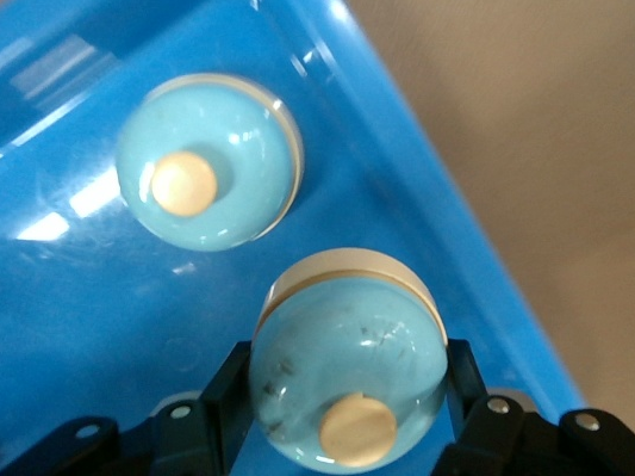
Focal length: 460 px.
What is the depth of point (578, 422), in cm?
10.2
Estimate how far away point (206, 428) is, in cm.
10.6
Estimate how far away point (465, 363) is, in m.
0.136
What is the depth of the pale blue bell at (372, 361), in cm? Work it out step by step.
Real size ≈ 5.6 cm
Edge pixels: (250, 361), (447, 361)
Size in pixels = 447 − 250 = 197 px
Depth = focal length × real size ÷ size in pixels = 460 × 5.6 ÷ 197 = 13.1 cm
